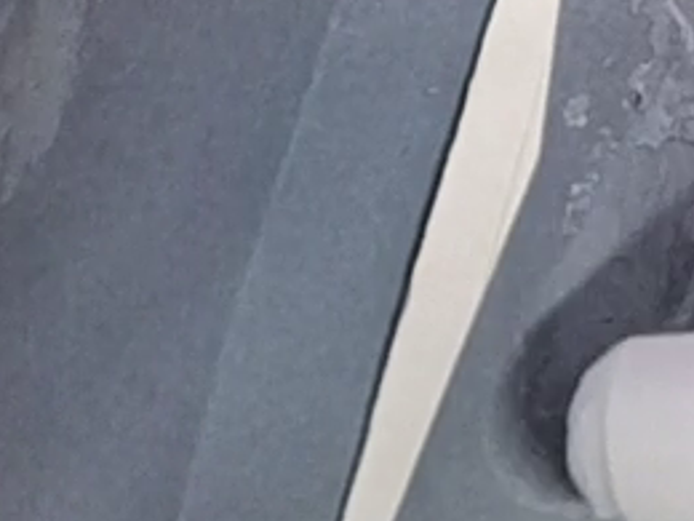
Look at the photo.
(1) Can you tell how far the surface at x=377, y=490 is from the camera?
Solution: 100 mm
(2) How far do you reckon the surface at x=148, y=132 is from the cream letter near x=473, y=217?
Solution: 39 mm
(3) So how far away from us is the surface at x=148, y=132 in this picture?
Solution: 103 mm
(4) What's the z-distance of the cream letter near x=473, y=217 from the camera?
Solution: 107 mm
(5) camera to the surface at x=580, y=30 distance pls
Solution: 113 mm
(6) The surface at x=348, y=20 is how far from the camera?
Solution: 109 mm
